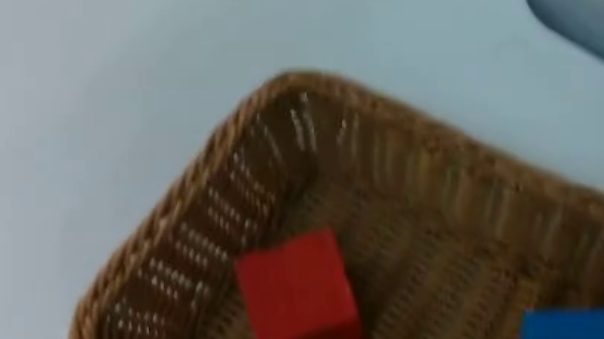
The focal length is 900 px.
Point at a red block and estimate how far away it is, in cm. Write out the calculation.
Location: (293, 284)
Endpoints: (250, 320), (350, 289)
Span in the image = √((350 - 250)² + (320 - 289)²) = 105 px
True span ≈ 4.7 cm
Depth = focal length × true span / span in the image = 900 × 4.7 / 105 = 40.3 cm
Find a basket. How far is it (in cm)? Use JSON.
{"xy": [458, 237], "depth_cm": 48.5}
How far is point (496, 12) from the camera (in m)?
0.57
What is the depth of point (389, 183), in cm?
49.5
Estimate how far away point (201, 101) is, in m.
0.55
